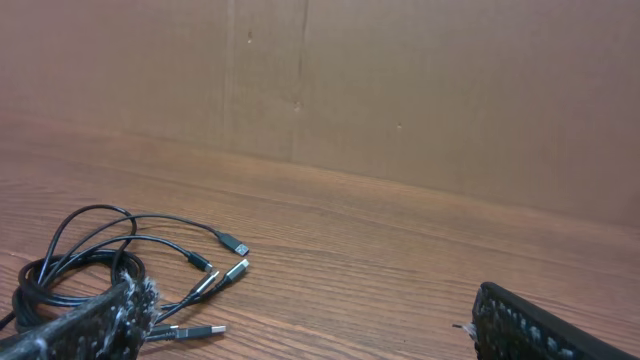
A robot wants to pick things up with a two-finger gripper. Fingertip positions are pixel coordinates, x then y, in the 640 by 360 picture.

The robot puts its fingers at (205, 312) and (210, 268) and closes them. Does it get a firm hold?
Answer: No

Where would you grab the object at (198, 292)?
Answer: [[197, 277], [220, 299]]

